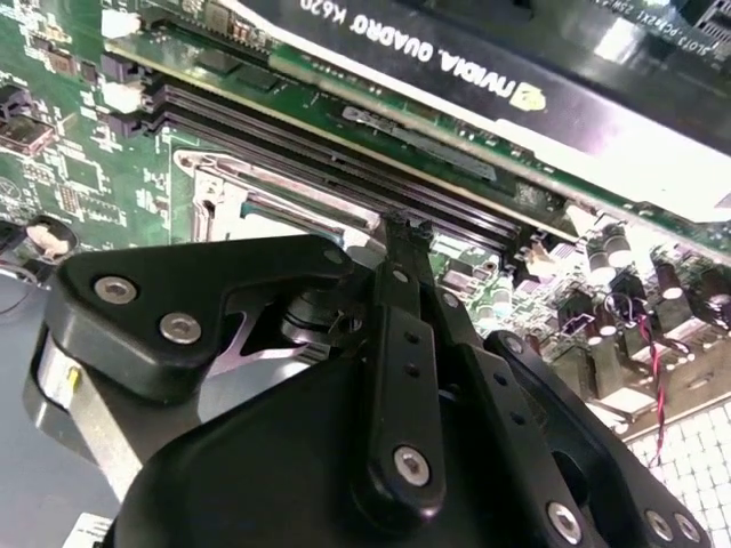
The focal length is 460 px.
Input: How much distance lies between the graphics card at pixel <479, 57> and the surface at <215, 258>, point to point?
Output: approximately 6.0 centimetres
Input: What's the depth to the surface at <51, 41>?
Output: approximately 14.9 centimetres
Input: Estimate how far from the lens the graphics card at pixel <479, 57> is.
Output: approximately 6.1 centimetres
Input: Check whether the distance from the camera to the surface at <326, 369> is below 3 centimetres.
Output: no
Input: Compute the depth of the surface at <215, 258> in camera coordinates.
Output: approximately 9.0 centimetres
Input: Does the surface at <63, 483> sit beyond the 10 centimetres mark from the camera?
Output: yes
